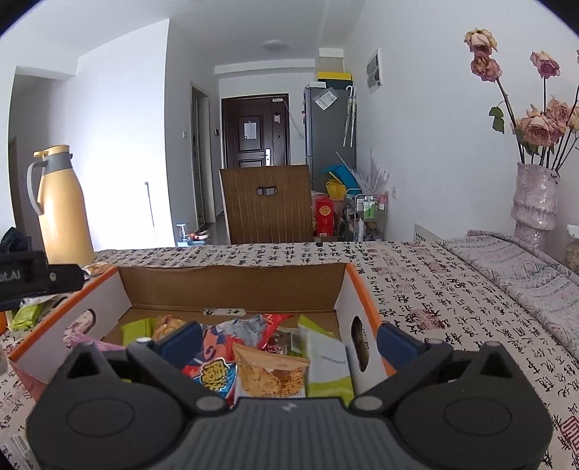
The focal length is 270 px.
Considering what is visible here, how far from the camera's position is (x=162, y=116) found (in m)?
2.215

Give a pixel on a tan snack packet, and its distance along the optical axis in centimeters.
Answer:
[271,376], 18.0 centimeters

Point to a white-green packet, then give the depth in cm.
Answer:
(329, 365), 21.8 cm

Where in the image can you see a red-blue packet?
[214, 365]

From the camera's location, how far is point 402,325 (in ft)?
1.032

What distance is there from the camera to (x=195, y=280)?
34.0cm

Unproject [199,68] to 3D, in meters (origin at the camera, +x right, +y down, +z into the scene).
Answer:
(-1.299, -2.780, 2.973)

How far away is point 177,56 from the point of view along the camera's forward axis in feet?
7.252

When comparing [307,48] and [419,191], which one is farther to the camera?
[307,48]

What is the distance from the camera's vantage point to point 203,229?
11.789ft

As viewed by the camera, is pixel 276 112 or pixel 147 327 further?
pixel 276 112

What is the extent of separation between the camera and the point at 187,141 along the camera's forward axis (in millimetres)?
2959

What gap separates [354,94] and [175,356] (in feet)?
10.561

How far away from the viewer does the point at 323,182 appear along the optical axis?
2898mm

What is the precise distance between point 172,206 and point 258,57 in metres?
2.876

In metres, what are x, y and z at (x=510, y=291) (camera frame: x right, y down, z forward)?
(0.376, 0.052, 0.345)

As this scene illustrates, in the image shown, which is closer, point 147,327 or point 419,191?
point 147,327

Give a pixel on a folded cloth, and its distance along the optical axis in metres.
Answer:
[514, 267], 0.427 metres

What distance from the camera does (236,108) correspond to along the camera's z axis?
13.591ft

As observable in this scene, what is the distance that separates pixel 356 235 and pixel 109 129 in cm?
279.2

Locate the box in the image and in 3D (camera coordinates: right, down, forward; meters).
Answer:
(232,286), at (-0.075, 0.032, 0.341)

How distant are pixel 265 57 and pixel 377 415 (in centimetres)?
471.5
